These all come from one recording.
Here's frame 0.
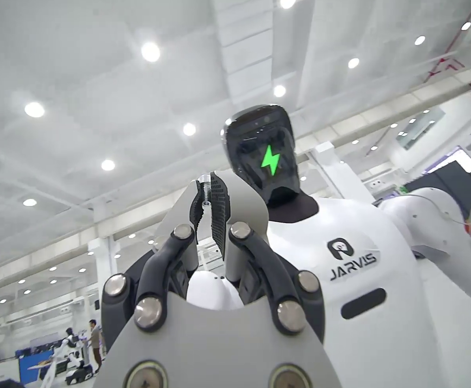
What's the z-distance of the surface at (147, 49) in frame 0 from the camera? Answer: It's roughly 2.51 m from the lens.
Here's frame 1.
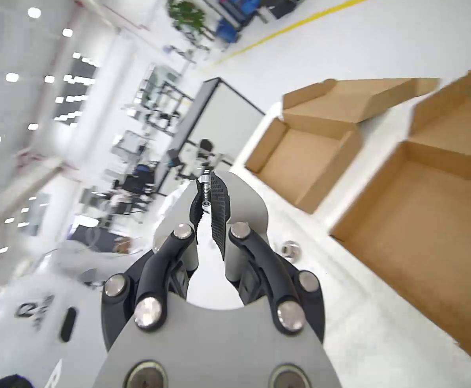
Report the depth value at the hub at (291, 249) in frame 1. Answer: I'd estimate 0.48 m.
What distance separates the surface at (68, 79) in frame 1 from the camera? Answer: Estimated at 4.37 m.
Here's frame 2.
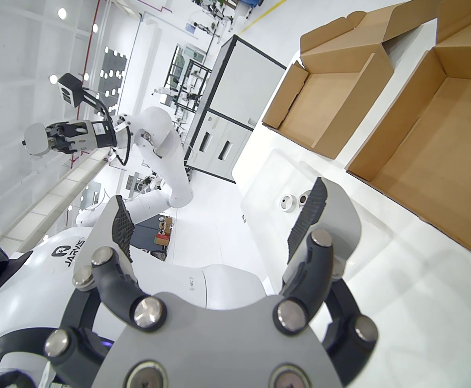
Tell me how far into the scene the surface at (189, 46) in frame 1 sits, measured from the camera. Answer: Depth: 4.82 m.
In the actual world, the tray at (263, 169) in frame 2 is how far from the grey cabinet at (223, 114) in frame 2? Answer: Best guess: 0.69 m.
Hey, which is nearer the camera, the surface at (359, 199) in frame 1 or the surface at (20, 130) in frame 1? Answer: It looks like the surface at (359, 199) in frame 1 is nearer.
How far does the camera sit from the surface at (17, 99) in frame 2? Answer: 2.90 m.
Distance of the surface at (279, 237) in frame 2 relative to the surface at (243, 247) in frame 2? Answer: About 1.68 m, straight-line.
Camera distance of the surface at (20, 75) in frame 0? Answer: The camera is 2.11 m from the surface at (20, 75) in frame 0.
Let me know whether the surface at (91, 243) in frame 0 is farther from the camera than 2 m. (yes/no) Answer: yes
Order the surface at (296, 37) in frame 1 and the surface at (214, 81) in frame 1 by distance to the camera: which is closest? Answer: The closer one is the surface at (214, 81) in frame 1.
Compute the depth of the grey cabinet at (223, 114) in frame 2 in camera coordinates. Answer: Looks like 1.06 m.
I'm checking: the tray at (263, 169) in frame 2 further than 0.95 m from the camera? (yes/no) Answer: no
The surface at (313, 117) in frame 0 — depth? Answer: Estimated at 4.82 m.
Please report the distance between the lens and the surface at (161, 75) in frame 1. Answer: I'd say 5.03 m.
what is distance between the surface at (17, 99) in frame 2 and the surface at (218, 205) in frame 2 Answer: It comes to 4.24 m.
